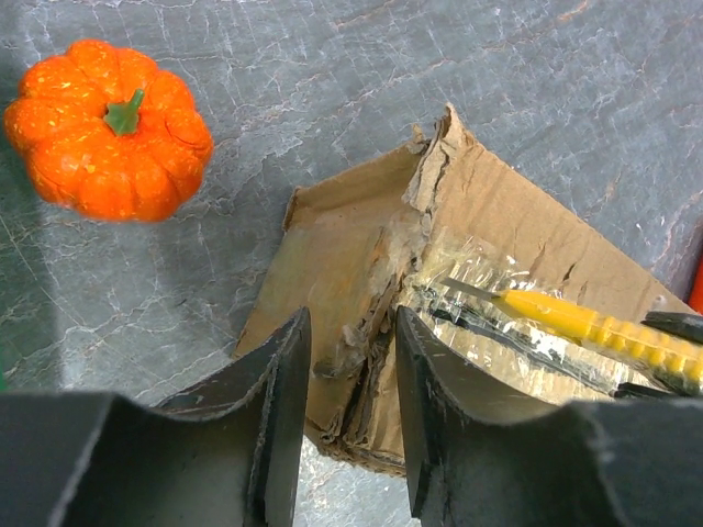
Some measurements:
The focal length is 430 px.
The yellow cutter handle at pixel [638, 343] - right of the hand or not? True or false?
true
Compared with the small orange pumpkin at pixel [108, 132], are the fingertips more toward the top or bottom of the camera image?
bottom
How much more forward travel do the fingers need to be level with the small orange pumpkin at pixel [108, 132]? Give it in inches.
2.9
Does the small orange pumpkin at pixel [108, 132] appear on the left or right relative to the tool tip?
left
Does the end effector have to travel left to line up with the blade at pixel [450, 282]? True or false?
false
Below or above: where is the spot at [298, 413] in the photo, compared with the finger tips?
below
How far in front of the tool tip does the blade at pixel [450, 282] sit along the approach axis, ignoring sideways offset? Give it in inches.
0.4
